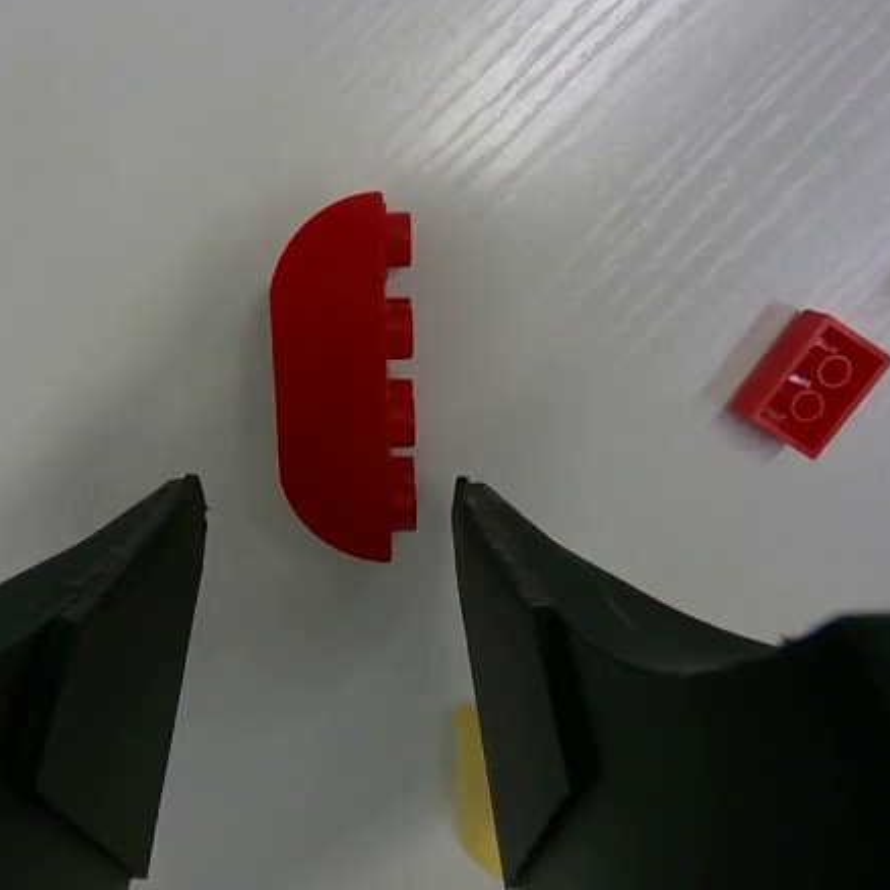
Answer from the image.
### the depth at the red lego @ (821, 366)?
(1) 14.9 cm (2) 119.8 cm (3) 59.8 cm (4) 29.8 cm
1

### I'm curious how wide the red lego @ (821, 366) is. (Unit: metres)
0.018 m

